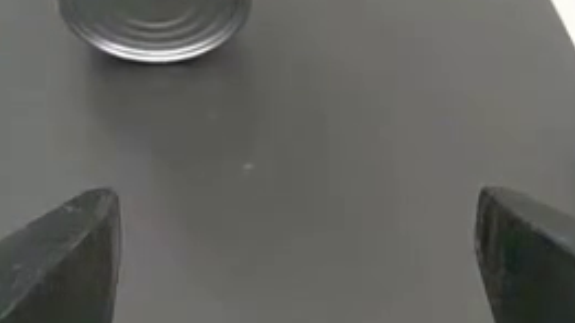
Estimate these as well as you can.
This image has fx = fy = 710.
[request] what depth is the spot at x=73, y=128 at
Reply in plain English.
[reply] 0.312 m from the camera.
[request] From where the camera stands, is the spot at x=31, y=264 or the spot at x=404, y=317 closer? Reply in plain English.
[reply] The spot at x=31, y=264 is in front.
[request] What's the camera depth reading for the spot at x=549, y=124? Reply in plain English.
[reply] About 0.333 m.
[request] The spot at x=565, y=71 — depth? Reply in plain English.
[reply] Maybe 0.350 m.
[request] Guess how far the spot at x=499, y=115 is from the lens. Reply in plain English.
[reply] Around 0.333 m.
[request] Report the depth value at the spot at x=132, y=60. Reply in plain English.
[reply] About 0.322 m from the camera.
